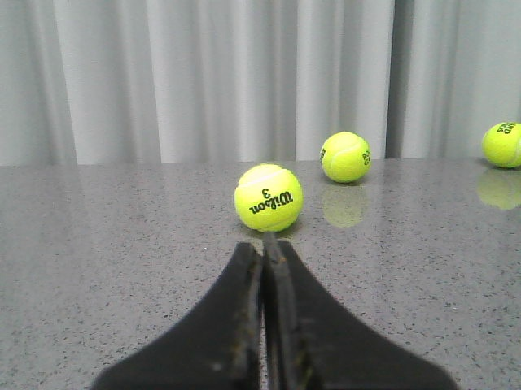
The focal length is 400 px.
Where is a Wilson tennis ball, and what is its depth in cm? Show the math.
Pixel: (501, 140)
Opposite edges: (501, 123), (501, 166)
Span in the image = 166 - 123 = 43 px
Real span ≈ 6.3 cm
Distance = focal length × real span / span in the image = 400 × 6.3 / 43 = 58.6 cm
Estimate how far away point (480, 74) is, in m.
0.641
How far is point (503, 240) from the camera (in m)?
0.374
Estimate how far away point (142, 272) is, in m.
0.337
